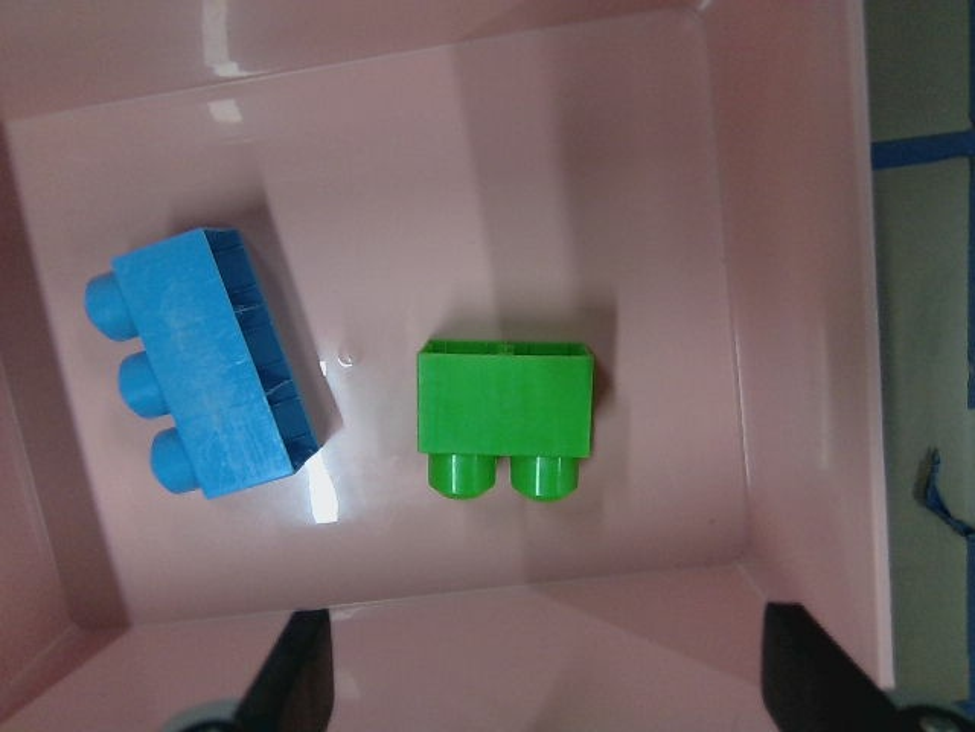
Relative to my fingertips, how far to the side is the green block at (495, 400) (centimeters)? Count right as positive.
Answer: -1.0
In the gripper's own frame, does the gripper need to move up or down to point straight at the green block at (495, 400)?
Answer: up
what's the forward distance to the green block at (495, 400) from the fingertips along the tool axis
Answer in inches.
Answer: 3.9
